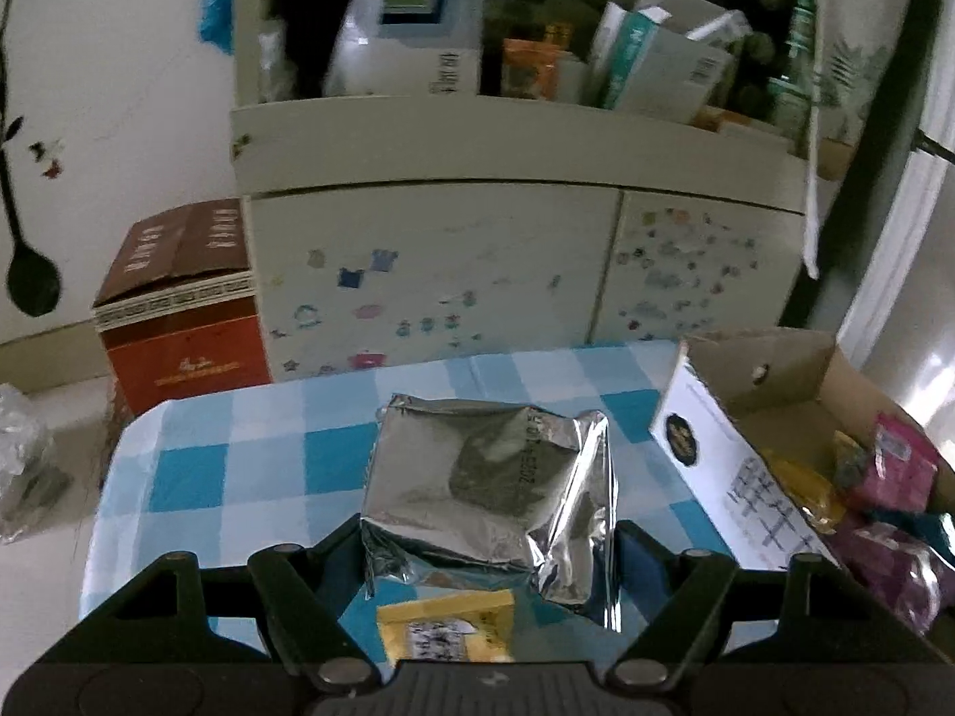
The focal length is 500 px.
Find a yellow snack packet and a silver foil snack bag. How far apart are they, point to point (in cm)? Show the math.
Yellow snack packet: pixel (469, 626), depth ≈ 21.8 cm
Silver foil snack bag: pixel (469, 483), depth ≈ 13.2 cm
Gap in the image plane ≈ 8.1 cm
Depth gap = 21.8 - 13.2 = 8.6 cm
Distance = sqrt(gap in the image plane^2 + depth gap^2) = sqrt(8.1^2 + 8.6^2) = 11.8 cm
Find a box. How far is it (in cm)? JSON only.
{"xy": [173, 306], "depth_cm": 44.1}
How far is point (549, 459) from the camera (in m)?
0.136
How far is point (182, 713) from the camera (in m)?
0.046
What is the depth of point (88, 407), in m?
0.660
